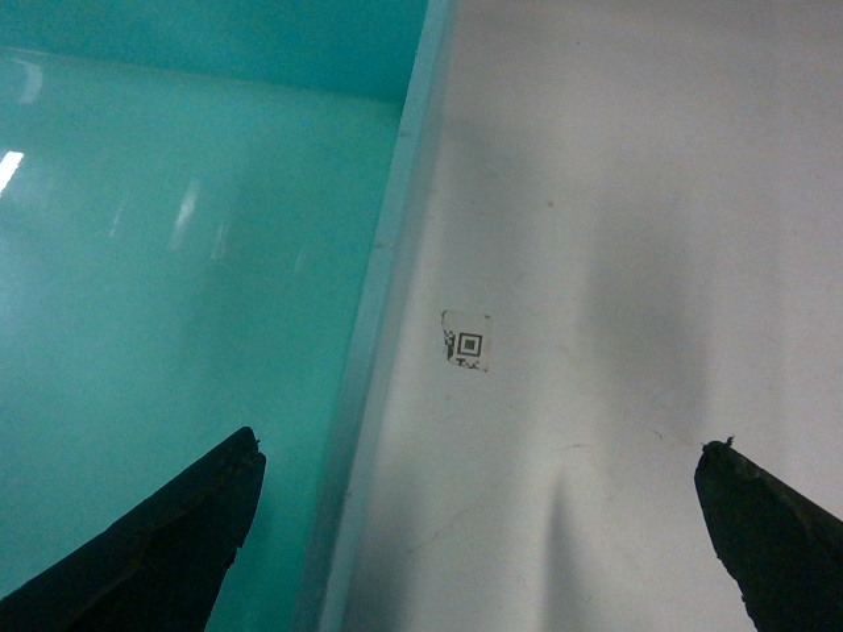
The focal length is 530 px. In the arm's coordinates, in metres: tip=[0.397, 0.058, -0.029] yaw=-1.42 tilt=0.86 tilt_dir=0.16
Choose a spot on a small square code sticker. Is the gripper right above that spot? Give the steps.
Small square code sticker: pixel (466, 345)
Going straight down, the gripper lands at: (462, 472)
Error right in the picture ≈ 0.001 m
Error up in the picture ≈ 0.042 m
Picture right, in the arm's axes = (cos(yaw), sin(yaw)) = (cos(-1.42), sin(-1.42)) = (0.150, -0.989)
Picture up, in the arm's axes = (-sin(yaw), cos(yaw)) = (0.989, 0.150)
Move = error right · picture right + error up · picture up = 0.001 · (0.150, -0.989) + 0.042 · (0.989, 0.150) = (0.042, 0.005) m
Target = tip + move = (0.397, 0.058) + (0.042, 0.005) = (0.439, 0.063) m
Length of the move = √(0.042² + 0.005²) = 0.042 m
Lined up (within 0.02 m)? 0.042 ≥ 0.02, so no
